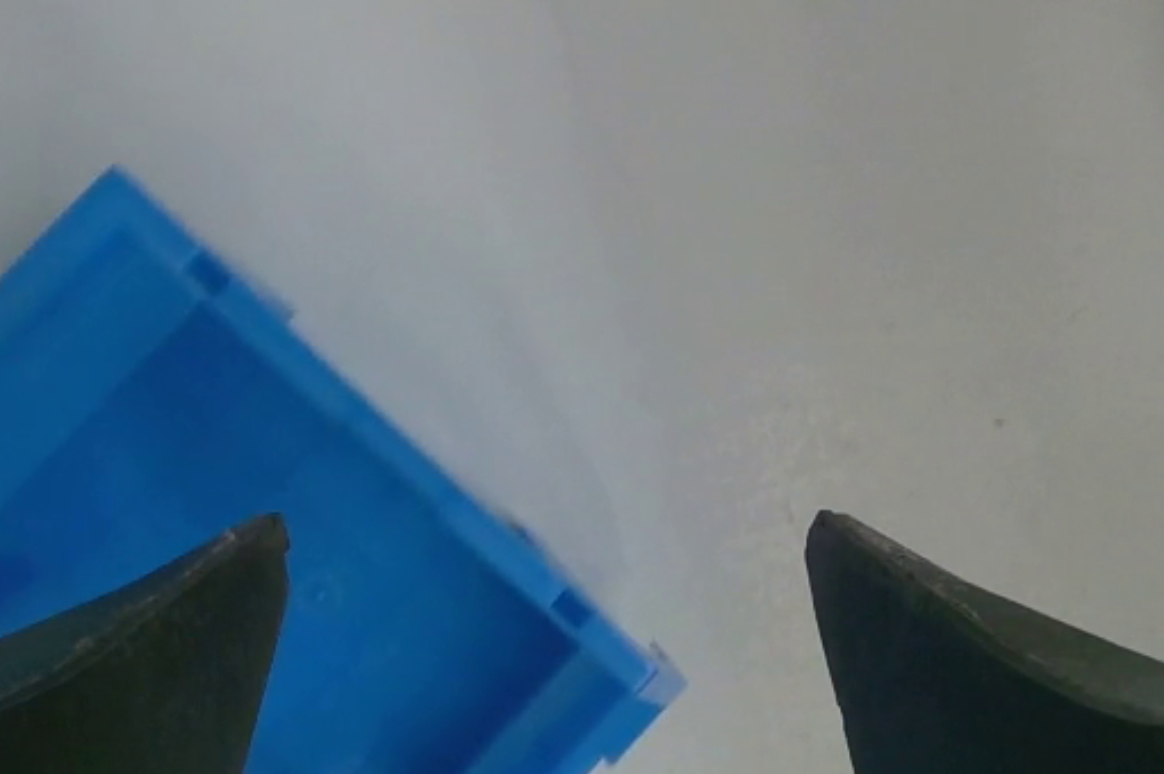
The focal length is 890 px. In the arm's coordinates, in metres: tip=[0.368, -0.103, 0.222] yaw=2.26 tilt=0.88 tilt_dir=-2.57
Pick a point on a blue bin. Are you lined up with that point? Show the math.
Blue bin: at (121, 406)
Where the gripper would land if lowered straight down: (483, 466)
Gap right in the image ≈ -0.135 m
Gap up in the image ≈ 0.025 m
Image right, in the arm's axes = (cos(yaw), sin(yaw)) = (cos(2.26), sin(2.26)) = (-0.636, 0.772)
Image up, in the arm's axes = (-sin(yaw), cos(yaw)) = (-0.772, -0.636)
Move = gap right · image right + gap up · image up = -0.135 · (-0.636, 0.772) + 0.025 · (-0.772, -0.636) = (0.067, -0.120) m
Goal = tip + move = (0.368, -0.103) + (0.067, -0.120) = (0.435, -0.223) m
Distance to move = √(0.067² + (-0.120)²) = 0.137 m
Lined up (within 0.02 m)? 0.137 ≥ 0.02, so no
